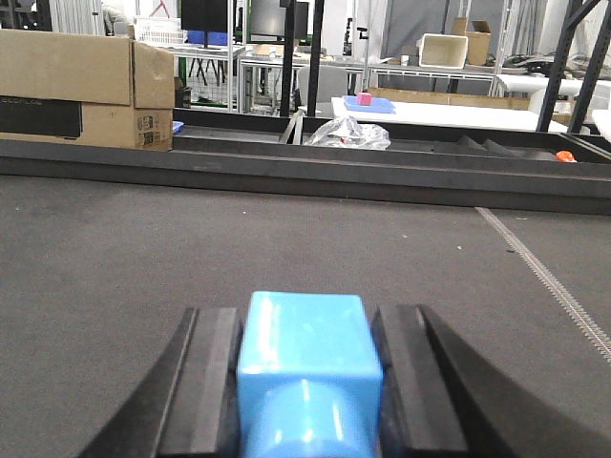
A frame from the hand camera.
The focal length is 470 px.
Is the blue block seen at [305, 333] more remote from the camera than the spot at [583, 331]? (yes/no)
no
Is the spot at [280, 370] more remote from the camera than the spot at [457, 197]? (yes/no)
no
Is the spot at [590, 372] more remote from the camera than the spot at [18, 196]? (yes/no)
no
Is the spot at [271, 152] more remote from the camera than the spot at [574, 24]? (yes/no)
no
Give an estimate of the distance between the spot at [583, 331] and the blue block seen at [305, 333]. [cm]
64.0
